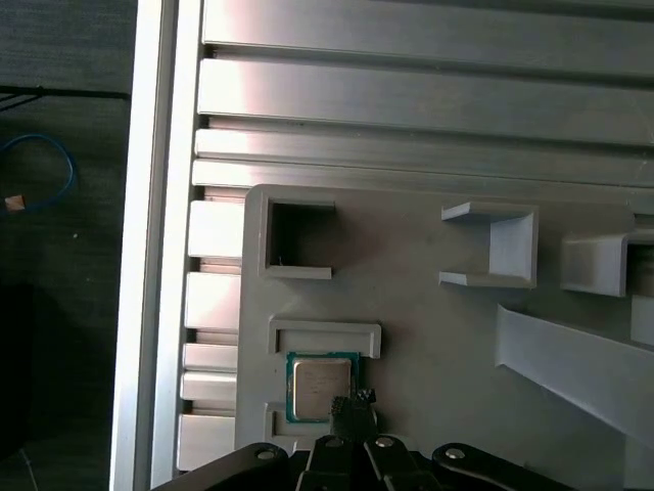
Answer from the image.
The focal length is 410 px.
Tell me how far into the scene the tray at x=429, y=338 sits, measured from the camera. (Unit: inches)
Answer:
8.7
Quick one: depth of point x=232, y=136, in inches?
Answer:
9.0
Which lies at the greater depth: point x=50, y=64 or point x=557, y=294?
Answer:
point x=50, y=64
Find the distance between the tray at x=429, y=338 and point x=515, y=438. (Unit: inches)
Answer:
3.0
